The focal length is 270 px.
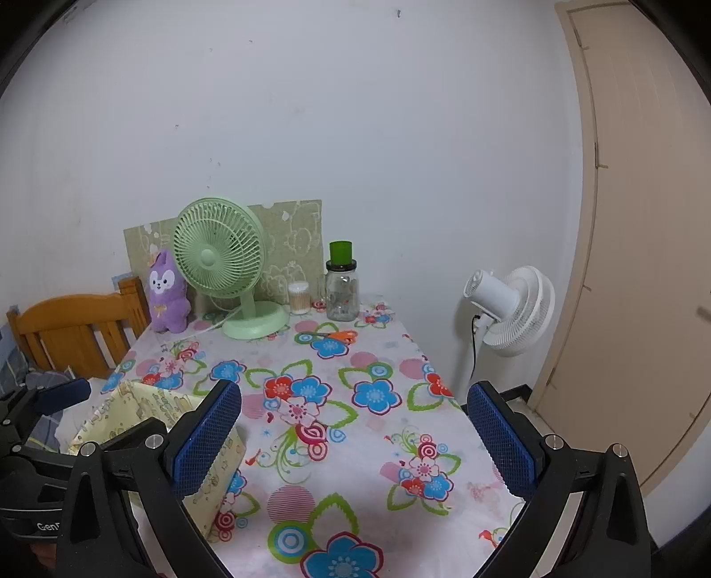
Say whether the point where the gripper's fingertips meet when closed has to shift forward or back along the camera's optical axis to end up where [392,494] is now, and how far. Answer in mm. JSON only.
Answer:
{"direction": "forward", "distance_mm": 138}

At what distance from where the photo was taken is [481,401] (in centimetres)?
9.7

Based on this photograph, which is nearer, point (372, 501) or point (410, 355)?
point (372, 501)

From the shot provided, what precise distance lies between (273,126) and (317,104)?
12.7 cm

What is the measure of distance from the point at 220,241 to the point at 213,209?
6.3 cm

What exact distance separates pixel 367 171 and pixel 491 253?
49.5 centimetres

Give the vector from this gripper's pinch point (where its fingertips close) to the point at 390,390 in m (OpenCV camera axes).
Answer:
(0.062, 0.108, 0.314)

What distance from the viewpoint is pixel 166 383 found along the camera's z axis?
0.44 metres

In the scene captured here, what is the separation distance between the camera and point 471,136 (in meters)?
0.65

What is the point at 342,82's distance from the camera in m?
0.53

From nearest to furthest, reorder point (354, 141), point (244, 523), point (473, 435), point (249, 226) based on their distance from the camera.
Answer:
point (244, 523) < point (473, 435) < point (249, 226) < point (354, 141)

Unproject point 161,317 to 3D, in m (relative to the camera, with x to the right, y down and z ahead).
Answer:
(-0.497, 0.035, 0.585)

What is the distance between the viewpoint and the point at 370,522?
0.23m

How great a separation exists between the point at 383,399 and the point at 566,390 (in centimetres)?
112.4

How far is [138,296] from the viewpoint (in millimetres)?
616

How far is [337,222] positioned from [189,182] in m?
0.42

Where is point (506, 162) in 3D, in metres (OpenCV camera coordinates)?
(0.500, -0.459, 0.700)

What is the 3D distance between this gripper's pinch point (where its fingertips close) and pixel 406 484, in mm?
247

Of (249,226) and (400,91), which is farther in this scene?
(400,91)

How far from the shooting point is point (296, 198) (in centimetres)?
65.5

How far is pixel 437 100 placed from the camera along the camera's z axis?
0.59 metres

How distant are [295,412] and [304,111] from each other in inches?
26.45

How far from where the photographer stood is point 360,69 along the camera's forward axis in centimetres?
52.2

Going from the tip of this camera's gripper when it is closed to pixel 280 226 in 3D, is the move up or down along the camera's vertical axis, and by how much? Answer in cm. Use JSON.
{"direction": "up", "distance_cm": 23.9}

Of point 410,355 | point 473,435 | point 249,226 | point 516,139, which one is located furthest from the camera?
point 516,139

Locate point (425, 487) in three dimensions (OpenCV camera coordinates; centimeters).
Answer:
(8.9, 22.4, 27.2)

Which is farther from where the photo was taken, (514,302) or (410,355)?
(514,302)
